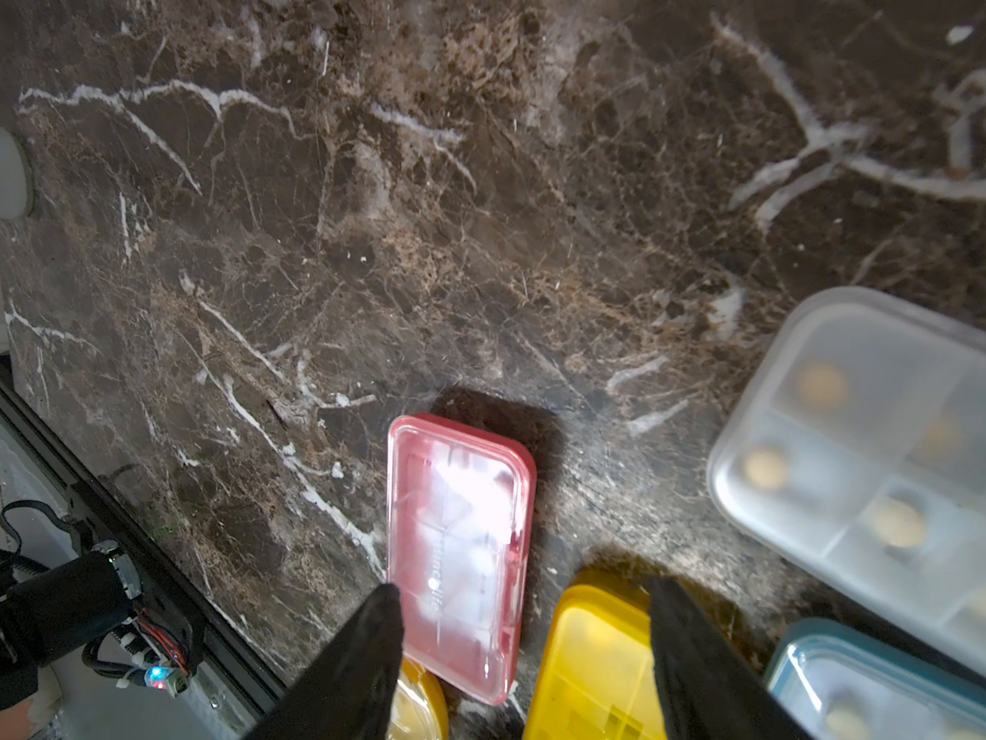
tool tip to the red pillbox at x=458, y=550 along axis (mm):
56
the frosted white pillbox at x=928, y=480 depth along approach from the jaw tips (mm):
18
tool tip to the yellow pillbox at x=596, y=666 along axis (mm):
28
Vertical end effector aim correction toward the yellow pillbox at x=596, y=666 (wrist cam):
down
Up/down to aim the jaws at the frosted white pillbox at x=928, y=480 (camera frame):
up
left/right shift for the blue pillbox at x=896, y=684 (mm; use signs: + is right):
+103
lateral gap from the gripper to the red pillbox at x=458, y=550 (mm; use signs: + is right):
-28
